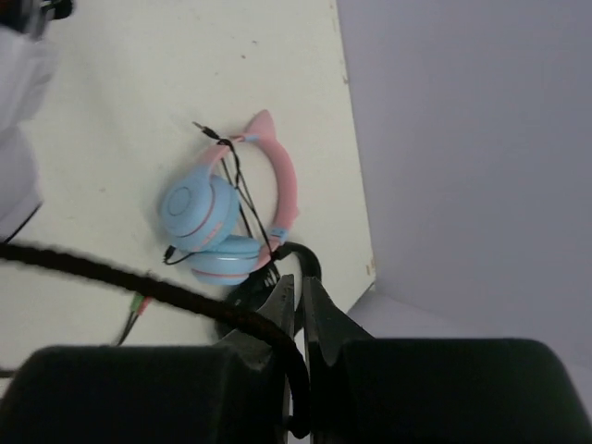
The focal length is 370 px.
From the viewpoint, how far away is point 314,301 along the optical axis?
109 millimetres

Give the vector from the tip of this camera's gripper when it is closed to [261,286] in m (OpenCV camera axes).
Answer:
(-0.051, 0.060, 0.341)

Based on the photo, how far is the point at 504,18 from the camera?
0.420 meters

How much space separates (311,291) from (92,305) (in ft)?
1.108

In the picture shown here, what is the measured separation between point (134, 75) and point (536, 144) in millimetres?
486

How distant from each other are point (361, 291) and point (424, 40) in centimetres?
50.0

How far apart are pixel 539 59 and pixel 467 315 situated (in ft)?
1.565

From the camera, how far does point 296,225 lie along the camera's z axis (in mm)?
585

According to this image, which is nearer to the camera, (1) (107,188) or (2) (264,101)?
(1) (107,188)

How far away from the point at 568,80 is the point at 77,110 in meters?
0.519

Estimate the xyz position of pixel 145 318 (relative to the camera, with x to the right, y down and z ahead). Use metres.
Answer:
(-0.180, 0.109, 0.420)

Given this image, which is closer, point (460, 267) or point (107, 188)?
point (107, 188)

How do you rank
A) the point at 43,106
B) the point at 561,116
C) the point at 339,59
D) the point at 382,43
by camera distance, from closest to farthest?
the point at 43,106 → the point at 561,116 → the point at 382,43 → the point at 339,59

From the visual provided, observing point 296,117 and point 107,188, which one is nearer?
point 107,188

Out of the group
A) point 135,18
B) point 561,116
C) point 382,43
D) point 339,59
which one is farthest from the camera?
point 339,59

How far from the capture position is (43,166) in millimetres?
315

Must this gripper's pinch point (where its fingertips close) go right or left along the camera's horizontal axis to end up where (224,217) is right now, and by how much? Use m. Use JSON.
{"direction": "left", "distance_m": 0.078}

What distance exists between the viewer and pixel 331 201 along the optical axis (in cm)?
64.2

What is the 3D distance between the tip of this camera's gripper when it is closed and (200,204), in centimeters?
24.2

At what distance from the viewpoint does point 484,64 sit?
459 millimetres

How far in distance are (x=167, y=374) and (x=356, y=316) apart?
804 millimetres

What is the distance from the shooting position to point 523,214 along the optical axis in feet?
1.743

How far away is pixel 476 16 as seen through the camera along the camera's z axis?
0.436 m

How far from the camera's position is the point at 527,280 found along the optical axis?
587 millimetres

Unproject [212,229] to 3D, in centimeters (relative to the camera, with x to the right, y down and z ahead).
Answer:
(-9.1, 0.5, 37.4)

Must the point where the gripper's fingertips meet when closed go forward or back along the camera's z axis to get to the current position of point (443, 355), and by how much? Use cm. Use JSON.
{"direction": "back", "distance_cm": 11.5}

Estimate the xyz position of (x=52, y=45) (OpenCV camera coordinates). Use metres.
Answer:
(-0.208, -0.150, 0.301)
